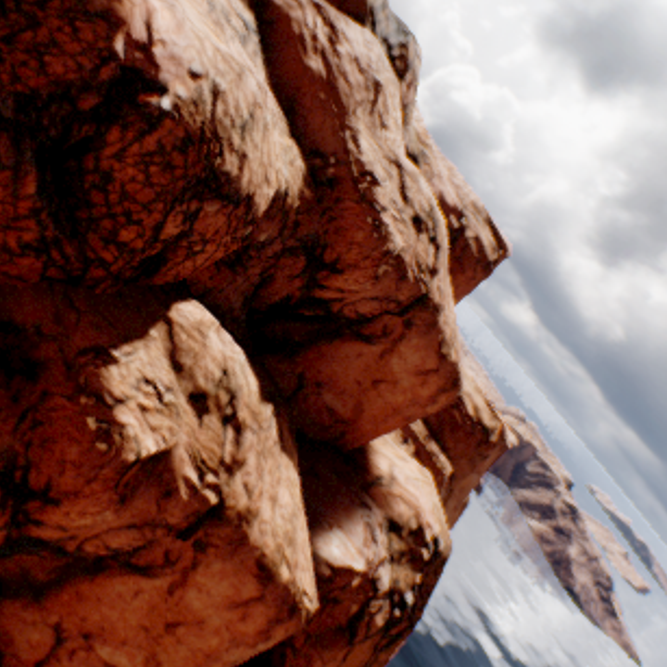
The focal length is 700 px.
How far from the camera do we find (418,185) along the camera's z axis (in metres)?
34.8

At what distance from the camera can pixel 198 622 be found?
25533 millimetres

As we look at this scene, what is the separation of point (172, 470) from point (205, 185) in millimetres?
8844

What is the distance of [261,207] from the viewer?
23.8 metres

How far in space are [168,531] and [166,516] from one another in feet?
2.14

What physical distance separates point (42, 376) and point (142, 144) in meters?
7.28

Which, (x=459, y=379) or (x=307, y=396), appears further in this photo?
(x=459, y=379)

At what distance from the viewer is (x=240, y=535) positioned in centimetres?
2469

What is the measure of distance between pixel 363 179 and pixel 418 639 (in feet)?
179

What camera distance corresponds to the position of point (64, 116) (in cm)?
1664

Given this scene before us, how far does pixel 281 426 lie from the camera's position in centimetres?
2885

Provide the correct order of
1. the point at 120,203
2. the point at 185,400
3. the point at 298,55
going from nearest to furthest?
1. the point at 120,203
2. the point at 185,400
3. the point at 298,55

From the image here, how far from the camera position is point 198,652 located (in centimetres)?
2625

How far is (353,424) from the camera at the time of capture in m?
38.0

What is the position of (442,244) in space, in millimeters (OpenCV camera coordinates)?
(5327, -4710, 37143)

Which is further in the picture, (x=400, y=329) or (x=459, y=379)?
(x=459, y=379)

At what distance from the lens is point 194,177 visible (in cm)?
1939

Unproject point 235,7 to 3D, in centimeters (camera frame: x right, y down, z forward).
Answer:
(-377, -1289, 2609)

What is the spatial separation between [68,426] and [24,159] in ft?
24.7

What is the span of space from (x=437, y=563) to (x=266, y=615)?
55.6 feet

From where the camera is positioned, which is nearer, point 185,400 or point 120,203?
point 120,203

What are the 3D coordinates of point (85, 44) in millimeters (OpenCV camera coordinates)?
(-6223, -7369, 16223)

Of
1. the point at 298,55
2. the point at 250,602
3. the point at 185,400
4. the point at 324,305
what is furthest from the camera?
the point at 324,305
